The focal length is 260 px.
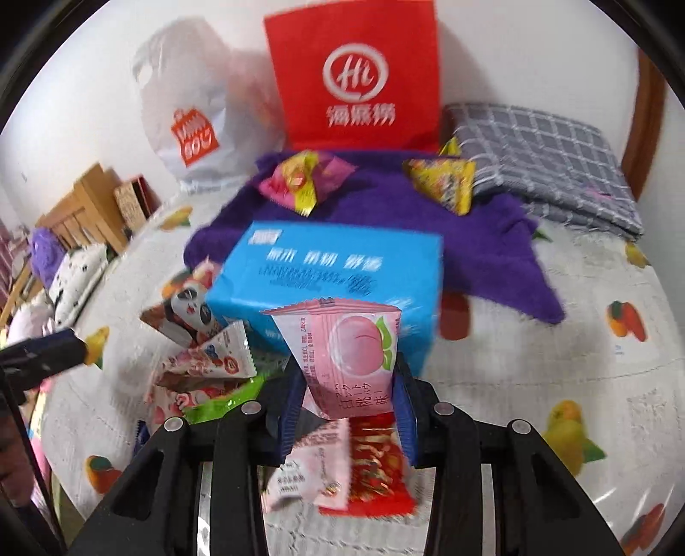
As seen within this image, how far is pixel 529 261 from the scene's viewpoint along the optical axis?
7.03 inches

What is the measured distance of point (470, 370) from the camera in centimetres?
17.0

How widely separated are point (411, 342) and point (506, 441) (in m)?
0.08

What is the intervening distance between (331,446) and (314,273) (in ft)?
0.34

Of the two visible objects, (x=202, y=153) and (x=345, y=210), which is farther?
(x=202, y=153)

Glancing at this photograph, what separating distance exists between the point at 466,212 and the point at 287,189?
0.21 metres

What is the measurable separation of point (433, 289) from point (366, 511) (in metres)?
0.14

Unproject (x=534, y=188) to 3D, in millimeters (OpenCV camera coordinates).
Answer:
(219, -121, 236)

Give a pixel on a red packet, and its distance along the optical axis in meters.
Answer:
[377,466], 0.118 meters

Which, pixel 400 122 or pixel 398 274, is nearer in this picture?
pixel 398 274

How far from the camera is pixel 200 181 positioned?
400mm

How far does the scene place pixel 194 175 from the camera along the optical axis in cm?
38.2

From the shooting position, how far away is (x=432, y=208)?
0.943 ft

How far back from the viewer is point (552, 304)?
0.18 metres

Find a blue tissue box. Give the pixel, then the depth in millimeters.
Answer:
[334, 274], 161 millimeters

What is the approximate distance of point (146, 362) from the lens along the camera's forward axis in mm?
197

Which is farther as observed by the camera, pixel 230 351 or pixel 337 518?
pixel 230 351

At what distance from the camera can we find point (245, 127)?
1.069 ft

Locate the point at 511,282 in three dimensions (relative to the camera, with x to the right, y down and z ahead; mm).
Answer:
(133, -8, 186)

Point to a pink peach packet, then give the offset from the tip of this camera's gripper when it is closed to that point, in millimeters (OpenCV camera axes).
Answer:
(346, 351), offset (-2, -12, -25)
